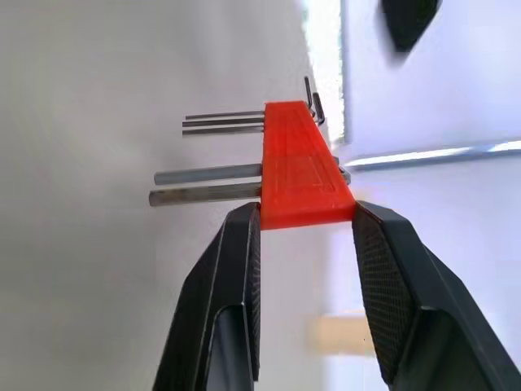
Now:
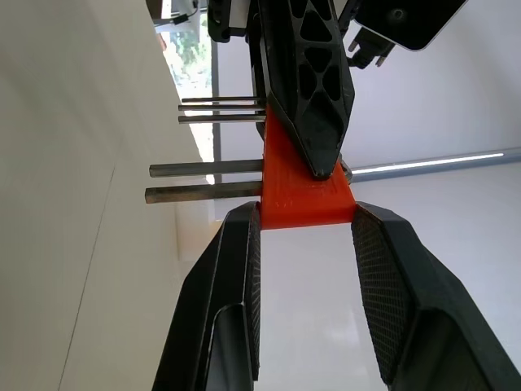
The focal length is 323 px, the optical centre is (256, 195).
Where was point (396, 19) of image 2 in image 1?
moved
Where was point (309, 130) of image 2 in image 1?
moved
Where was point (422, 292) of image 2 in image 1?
on the gripper
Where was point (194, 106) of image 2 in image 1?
moved
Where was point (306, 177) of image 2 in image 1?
moved
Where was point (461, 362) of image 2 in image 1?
on the gripper
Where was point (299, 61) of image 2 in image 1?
moved
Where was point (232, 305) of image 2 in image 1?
on the gripper
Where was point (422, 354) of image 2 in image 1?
on the gripper
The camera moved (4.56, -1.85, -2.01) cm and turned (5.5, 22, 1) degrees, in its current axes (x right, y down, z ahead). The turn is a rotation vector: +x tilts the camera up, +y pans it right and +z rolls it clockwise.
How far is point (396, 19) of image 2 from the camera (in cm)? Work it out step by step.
Same point in image 1: it moved, so can't triangulate
Estimated depth ≈ 13.2 cm
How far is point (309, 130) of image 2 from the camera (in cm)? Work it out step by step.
Same point in image 1: it moved, so can't triangulate
Estimated depth ≈ 9.8 cm
